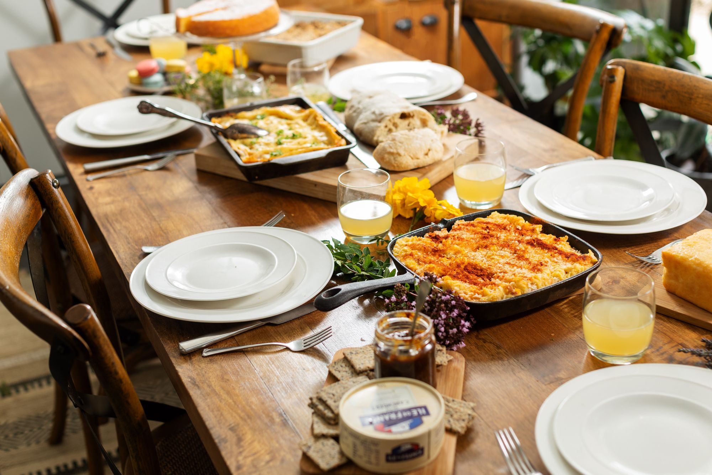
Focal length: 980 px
Which measures more along its longest side: the cast iron skillet located at column 476, row 307 or the baked pasta located at column 492, row 257?
Answer:
the cast iron skillet
How far is the silver knife located at column 242, row 329 from where the picture was taken?
Answer:
1.27 meters
Estimate the actual length of the white dinner plate located at column 255, row 302.
Answer:
0.26 meters
